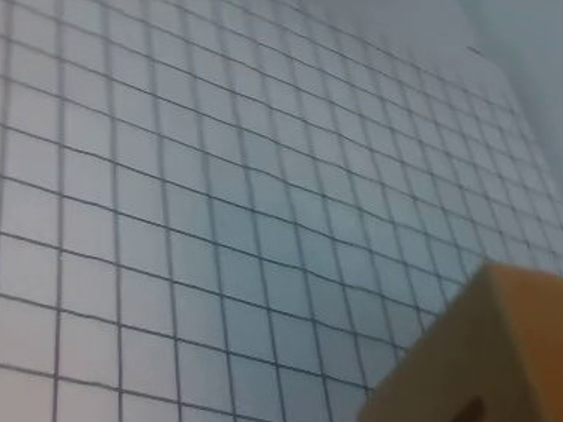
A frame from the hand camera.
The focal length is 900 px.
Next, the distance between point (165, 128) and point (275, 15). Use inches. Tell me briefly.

The Euclidean distance from point (165, 128) to point (275, 15) measures 10.7 in.

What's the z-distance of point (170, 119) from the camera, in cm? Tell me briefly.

Point (170, 119) lies at roughly 72.8 cm from the camera.

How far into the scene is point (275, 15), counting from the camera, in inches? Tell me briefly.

The distance between the lens and point (275, 15) is 36.9 in.

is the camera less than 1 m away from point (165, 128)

yes

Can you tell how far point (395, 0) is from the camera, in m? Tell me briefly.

The depth of point (395, 0) is 1.127 m.

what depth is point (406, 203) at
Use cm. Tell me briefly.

Along the camera's viewing axis, point (406, 203) is 83.8 cm out.

